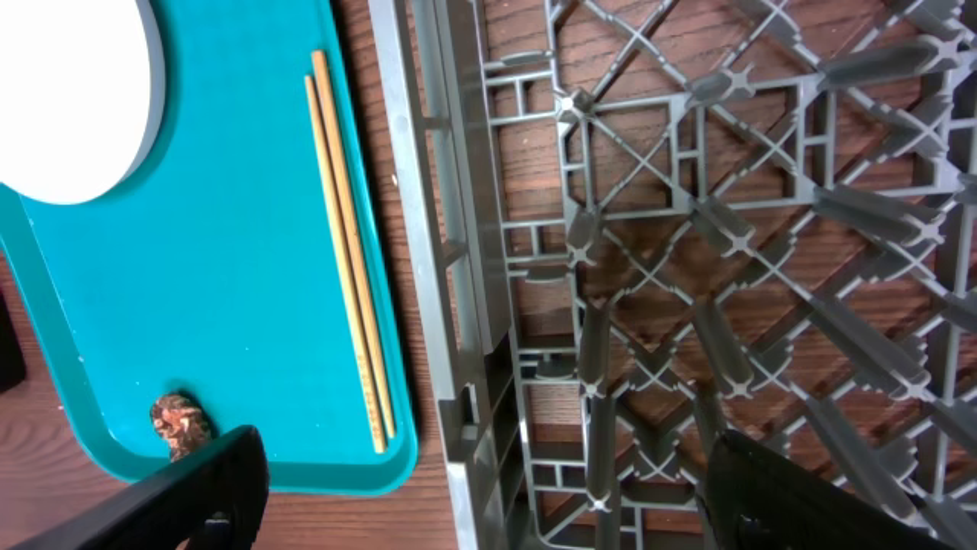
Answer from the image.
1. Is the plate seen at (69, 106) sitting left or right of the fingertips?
Left, that's it.
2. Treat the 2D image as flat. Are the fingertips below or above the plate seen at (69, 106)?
The fingertips appear below the plate seen at (69, 106) in the 2D image.
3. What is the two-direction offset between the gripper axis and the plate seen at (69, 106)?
The gripper should go 272 millimetres to the left and 37 millimetres up.
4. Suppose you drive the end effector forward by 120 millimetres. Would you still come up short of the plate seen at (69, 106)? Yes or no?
yes
